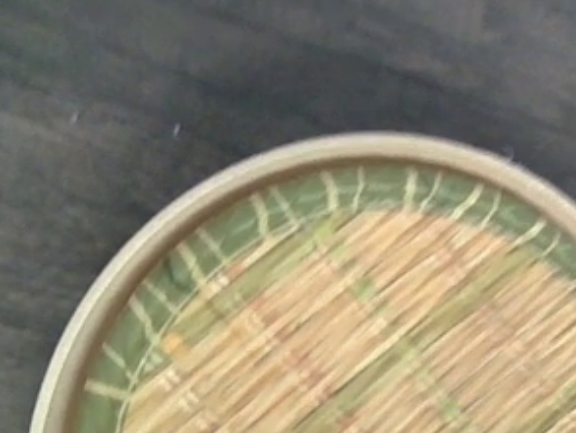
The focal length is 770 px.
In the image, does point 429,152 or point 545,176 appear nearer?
point 429,152

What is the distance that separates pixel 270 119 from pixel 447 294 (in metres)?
0.08

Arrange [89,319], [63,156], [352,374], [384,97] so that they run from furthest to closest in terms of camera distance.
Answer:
[384,97], [63,156], [352,374], [89,319]

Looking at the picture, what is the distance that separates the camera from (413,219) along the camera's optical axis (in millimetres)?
227

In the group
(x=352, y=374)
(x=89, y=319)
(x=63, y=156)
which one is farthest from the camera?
(x=63, y=156)

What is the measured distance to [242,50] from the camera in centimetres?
26.3

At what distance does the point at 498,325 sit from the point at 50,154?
0.479ft

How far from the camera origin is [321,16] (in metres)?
0.27

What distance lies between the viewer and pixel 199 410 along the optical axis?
211mm

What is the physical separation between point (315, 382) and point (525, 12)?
15.8 centimetres

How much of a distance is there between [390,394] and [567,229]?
0.07 meters

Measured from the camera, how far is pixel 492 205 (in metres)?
0.23

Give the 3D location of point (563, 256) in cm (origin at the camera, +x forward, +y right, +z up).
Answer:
(23.0, 8.5, -1.2)

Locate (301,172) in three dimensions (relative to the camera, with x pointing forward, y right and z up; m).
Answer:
(0.221, 0.004, 0.012)

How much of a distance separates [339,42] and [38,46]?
0.09 metres

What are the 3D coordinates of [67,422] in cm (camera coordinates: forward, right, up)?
(19.4, -5.5, -5.1)

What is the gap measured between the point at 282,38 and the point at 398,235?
3.22 inches

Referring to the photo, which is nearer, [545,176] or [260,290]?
[260,290]

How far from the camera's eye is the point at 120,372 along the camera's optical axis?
20.2 cm

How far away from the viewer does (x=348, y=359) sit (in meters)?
0.22

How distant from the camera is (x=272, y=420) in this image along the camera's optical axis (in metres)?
0.22

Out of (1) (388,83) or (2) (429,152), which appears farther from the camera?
(1) (388,83)

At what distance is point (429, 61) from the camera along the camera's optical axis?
274mm
